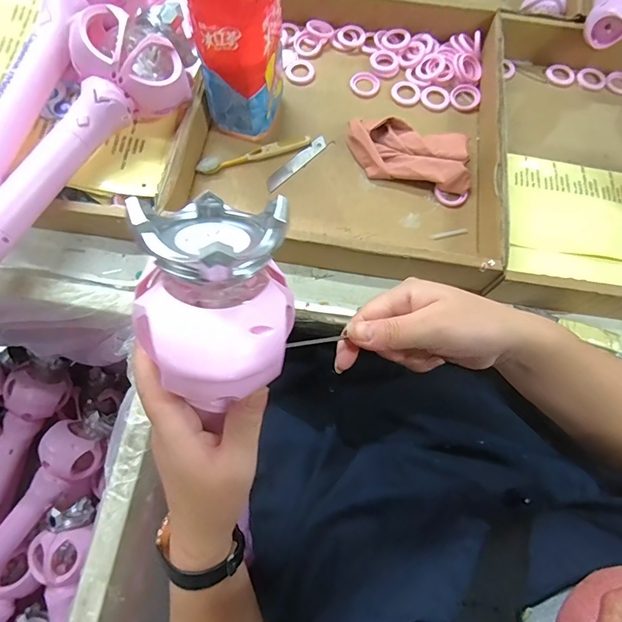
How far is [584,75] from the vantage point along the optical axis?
1.861ft

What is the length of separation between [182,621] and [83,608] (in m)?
0.114

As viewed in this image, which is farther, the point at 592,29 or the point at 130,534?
the point at 592,29

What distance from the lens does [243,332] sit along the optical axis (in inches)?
7.88

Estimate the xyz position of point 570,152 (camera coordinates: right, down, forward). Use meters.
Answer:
(0.328, -0.200, 0.533)

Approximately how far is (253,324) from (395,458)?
1.026 ft

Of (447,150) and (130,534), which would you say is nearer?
(130,534)

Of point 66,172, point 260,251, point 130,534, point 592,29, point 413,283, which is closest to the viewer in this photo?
point 260,251

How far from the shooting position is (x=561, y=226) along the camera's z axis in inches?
18.85

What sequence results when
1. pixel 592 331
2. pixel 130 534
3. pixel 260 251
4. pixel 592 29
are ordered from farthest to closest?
pixel 592 29
pixel 592 331
pixel 130 534
pixel 260 251

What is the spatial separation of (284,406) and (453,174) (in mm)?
339

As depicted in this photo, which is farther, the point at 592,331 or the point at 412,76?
the point at 412,76

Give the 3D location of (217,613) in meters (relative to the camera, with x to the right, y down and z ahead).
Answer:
(-0.061, 0.198, 0.275)

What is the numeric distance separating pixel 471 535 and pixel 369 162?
386 mm

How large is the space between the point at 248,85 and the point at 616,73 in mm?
494

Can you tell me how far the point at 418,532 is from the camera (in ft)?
1.134

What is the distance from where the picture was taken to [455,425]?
503mm

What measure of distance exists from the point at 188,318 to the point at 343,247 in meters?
0.238

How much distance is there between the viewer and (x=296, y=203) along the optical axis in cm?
47.6

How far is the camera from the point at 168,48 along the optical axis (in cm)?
42.5

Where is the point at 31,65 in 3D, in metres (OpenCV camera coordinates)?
(-0.272, -0.240, 0.411)

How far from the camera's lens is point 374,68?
0.552 meters

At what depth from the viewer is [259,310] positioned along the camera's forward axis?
20.8 centimetres
